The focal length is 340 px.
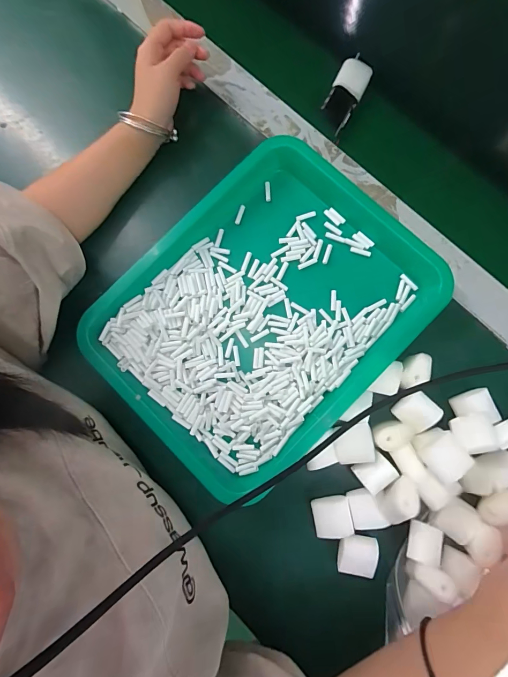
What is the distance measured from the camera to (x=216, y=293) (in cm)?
37.8

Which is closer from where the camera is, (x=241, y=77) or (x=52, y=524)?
(x=52, y=524)

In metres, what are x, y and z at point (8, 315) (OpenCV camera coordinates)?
(-0.219, -0.021, 0.304)

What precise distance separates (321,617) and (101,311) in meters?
0.372

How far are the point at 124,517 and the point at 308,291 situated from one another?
0.897 feet

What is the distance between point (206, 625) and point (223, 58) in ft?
1.939

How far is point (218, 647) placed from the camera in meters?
0.251

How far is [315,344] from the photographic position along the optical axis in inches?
14.31

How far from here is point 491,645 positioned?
0.873ft

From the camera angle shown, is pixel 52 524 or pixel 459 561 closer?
pixel 52 524

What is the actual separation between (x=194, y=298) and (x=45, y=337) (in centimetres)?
15.6

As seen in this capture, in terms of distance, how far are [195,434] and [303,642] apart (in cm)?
21.7

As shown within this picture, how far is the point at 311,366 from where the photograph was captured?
361 millimetres

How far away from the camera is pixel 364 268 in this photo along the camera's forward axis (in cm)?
37.9

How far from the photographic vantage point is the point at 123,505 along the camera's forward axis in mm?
267

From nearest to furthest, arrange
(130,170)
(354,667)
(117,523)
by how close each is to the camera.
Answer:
1. (117,523)
2. (354,667)
3. (130,170)

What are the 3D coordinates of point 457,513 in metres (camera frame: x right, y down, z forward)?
(0.199, 0.172, 0.333)

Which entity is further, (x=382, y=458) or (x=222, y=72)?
(x=222, y=72)

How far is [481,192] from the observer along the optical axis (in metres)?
0.450

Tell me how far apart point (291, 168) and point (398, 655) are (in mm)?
489

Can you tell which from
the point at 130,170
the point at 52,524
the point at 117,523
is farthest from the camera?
the point at 130,170

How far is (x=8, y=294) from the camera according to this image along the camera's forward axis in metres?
0.300

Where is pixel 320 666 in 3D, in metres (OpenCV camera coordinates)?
(0.060, 0.295, 0.307)
